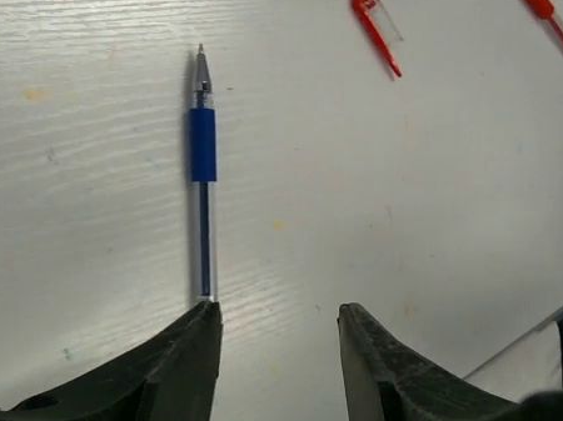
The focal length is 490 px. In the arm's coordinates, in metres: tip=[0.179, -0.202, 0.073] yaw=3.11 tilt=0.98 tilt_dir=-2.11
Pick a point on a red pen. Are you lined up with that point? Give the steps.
Red pen: pixel (551, 15)
Where the gripper would land if lowered straight down: (188, 287)
Error right in the picture ≈ 0.268 m
Error up in the picture ≈ 0.169 m
Picture right, in the arm's axes = (cos(yaw), sin(yaw)) = (cos(3.11), sin(3.11)) = (-1.000, 0.032)
Picture up, in the arm's axes = (-sin(yaw), cos(yaw)) = (-0.032, -1.000)
Move = error right × picture right + error up × picture up = 0.268 × (-1.000, 0.032) + 0.169 × (-0.032, -1.000) = (-0.273, -0.160) m
Goal = tip + move = (0.179, -0.202) + (-0.273, -0.160) = (-0.094, -0.362) m
Length of the move = √((-0.273)² + (-0.160)²) = 0.316 m
Lined up (within 0.02 m)? 0.316 ≥ 0.02, so no
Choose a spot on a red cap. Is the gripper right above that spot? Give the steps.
Red cap: pixel (377, 26)
Where the gripper would land if lowered straight down: (188, 287)
Error right in the picture ≈ 0.101 m
Error up in the picture ≈ 0.125 m
Picture right, in the arm's axes = (cos(yaw), sin(yaw)) = (cos(3.11), sin(3.11)) = (-1.000, 0.032)
Picture up, in the arm's axes = (-sin(yaw), cos(yaw)) = (-0.032, -1.000)
Move = error right × picture right + error up × picture up = 0.101 × (-1.000, 0.032) + 0.125 × (-0.032, -1.000) = (-0.105, -0.122) m
Goal = tip + move = (0.179, -0.202) + (-0.105, -0.122) = (0.074, -0.324) m
Length of the move = √((-0.105)² + (-0.122)²) = 0.161 m
Lined up (within 0.02 m)? 0.161 ≥ 0.02, so no
